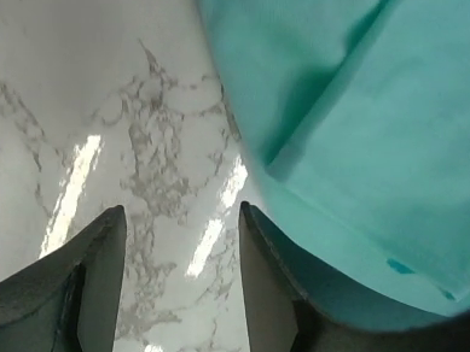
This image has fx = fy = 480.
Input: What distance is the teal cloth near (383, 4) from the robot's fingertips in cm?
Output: 11.6
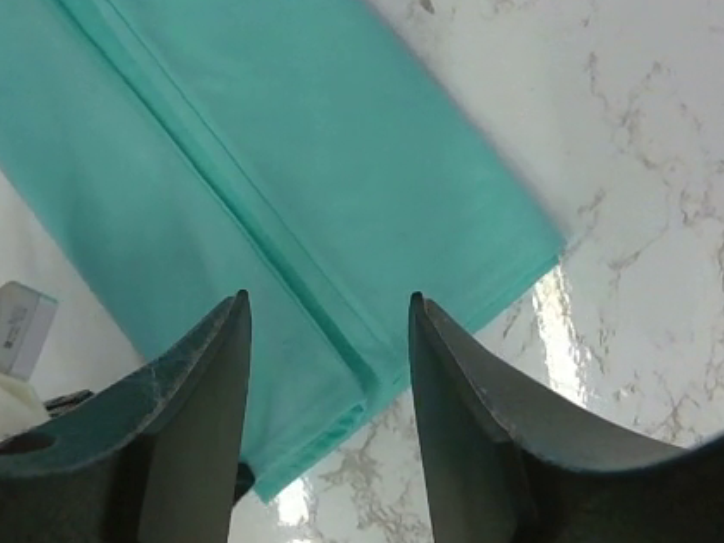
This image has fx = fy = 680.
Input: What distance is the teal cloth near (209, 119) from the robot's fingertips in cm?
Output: 25.1
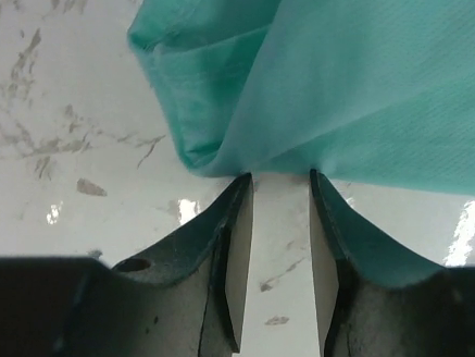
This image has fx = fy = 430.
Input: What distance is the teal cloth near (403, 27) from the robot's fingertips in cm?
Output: 6.7
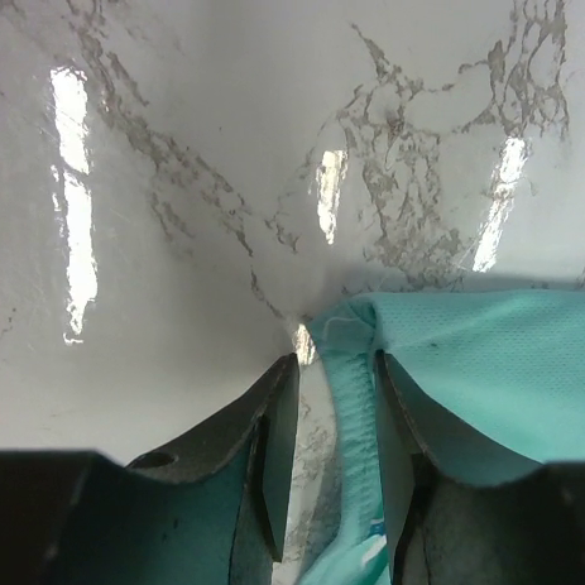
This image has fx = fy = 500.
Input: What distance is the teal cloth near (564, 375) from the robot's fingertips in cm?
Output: 8.8
